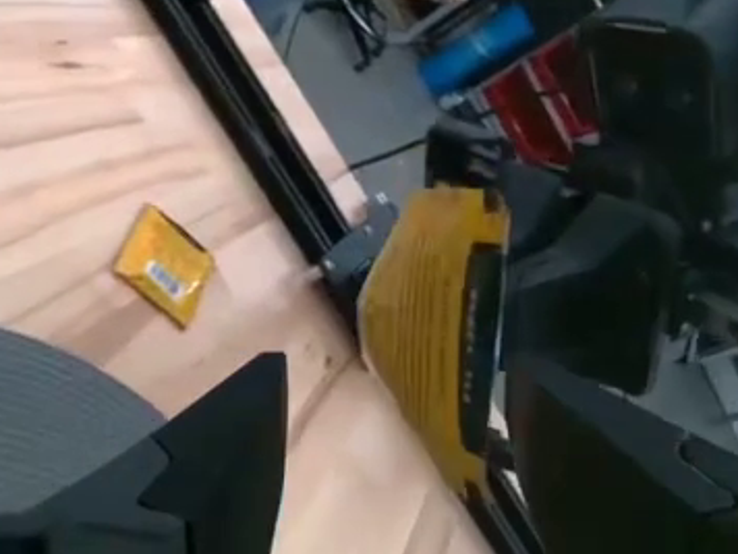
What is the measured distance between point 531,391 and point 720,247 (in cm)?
12.9

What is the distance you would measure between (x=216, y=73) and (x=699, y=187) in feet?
1.57

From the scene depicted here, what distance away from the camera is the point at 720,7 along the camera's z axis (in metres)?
0.19

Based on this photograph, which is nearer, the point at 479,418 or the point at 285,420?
the point at 285,420

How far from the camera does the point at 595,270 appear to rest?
0.628 feet

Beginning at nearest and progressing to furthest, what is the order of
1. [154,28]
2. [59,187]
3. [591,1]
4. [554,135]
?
[59,187]
[154,28]
[591,1]
[554,135]

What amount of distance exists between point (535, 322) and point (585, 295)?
0.055 ft

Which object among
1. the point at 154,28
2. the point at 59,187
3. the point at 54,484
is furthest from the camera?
the point at 154,28

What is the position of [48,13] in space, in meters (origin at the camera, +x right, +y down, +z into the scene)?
(-0.231, -0.190, 0.469)

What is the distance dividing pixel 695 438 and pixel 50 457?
323mm

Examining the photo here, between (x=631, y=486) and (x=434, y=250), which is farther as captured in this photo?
(x=434, y=250)

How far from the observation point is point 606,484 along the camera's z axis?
0.250 feet

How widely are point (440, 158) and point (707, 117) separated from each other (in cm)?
10.6

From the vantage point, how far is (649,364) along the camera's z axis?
20.1 cm

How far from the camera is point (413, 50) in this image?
15.160 ft

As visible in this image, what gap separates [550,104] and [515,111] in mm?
225

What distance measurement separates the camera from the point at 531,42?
4.25m

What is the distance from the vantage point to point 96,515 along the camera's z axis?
57 millimetres

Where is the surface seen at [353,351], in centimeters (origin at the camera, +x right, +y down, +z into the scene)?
(-1.4, 6.7, 60.3)

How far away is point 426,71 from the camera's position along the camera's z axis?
4.53 meters

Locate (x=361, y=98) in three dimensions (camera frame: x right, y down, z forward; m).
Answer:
(-0.040, -0.924, 3.472)

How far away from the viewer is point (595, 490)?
7.8cm

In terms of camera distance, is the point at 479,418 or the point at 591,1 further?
the point at 591,1
